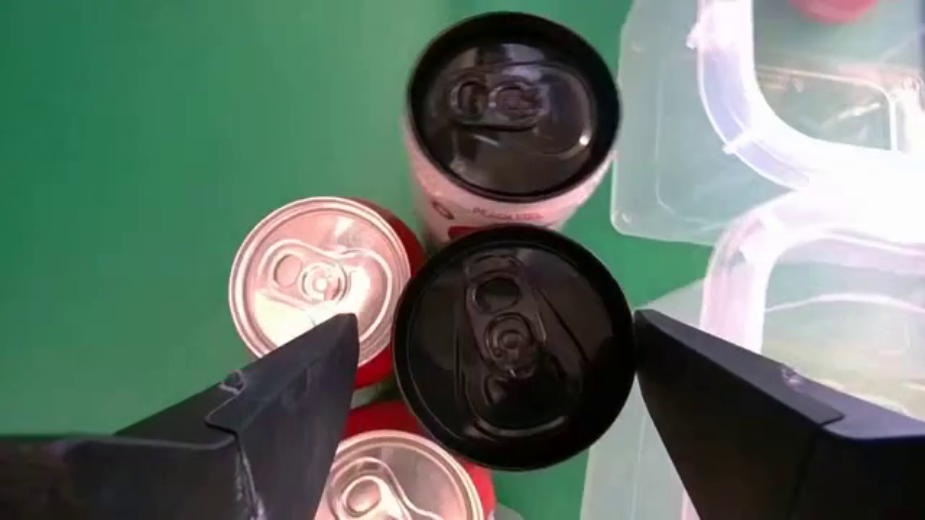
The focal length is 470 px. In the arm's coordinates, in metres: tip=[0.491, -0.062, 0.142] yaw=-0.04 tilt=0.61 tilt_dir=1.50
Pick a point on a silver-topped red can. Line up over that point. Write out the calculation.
Silver-topped red can: at (321, 283)
Where the gripper would land: (504, 339)
Error right in the picture ≈ -0.049 m
Error up in the picture ≈ 0.017 m
Picture right, in the arm's axes = (cos(yaw), sin(yaw)) = (cos(-0.04), sin(-0.04)) = (0.999, -0.040)
Picture up, in the arm's axes = (-sin(yaw), cos(yaw)) = (0.040, 0.999)
Move = error right × picture right + error up × picture up = -0.049 × (0.999, -0.040) + 0.017 × (0.040, 0.999) = (-0.048, 0.019) m
New position = tip + move = (0.491, -0.062) + (-0.048, 0.019) = (0.443, -0.043) m
Distance to move = √((-0.048)² + 0.019²) = 0.052 m
Lined up before the move (within 0.02 m)? 0.052 ≥ 0.02, so no
